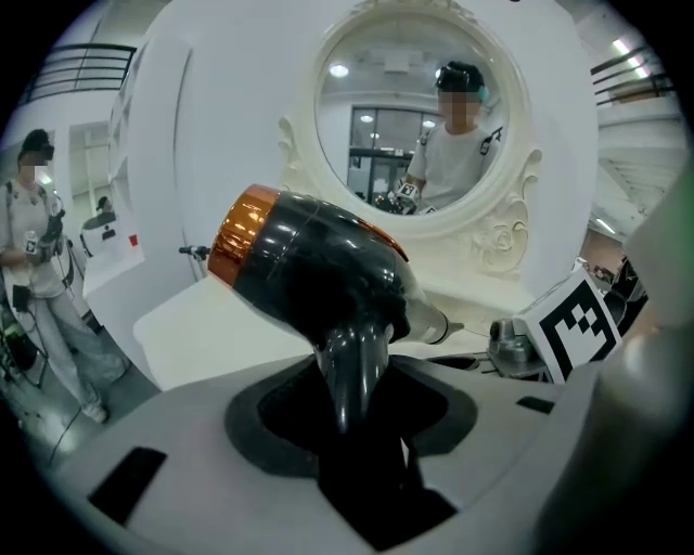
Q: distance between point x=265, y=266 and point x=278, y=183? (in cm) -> 41.3
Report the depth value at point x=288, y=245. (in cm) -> 8.1
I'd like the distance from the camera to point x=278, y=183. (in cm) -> 38.2
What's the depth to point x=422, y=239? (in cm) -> 34.5
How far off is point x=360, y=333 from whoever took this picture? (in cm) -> 9.1
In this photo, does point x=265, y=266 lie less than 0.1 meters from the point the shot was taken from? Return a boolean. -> True
